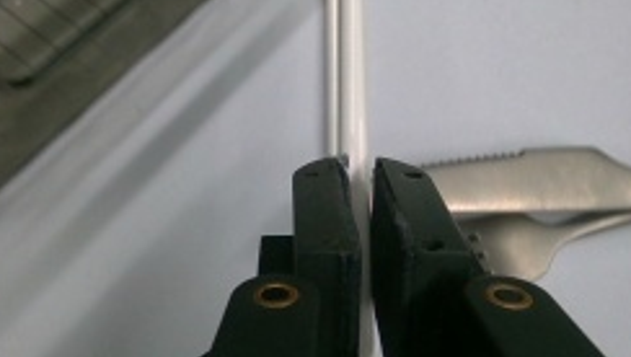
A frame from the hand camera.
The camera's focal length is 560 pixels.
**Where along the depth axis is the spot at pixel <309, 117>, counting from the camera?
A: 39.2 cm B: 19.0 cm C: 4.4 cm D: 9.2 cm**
B

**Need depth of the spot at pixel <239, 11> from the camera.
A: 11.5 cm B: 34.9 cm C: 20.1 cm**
C

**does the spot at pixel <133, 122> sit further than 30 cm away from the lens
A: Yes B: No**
B

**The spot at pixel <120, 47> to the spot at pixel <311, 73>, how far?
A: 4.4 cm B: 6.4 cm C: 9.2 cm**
B

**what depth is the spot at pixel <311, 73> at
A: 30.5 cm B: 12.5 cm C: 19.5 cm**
C

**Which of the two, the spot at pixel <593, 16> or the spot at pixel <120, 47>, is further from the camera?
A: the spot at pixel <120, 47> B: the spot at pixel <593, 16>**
B

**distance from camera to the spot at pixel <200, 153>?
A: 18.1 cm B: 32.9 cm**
A

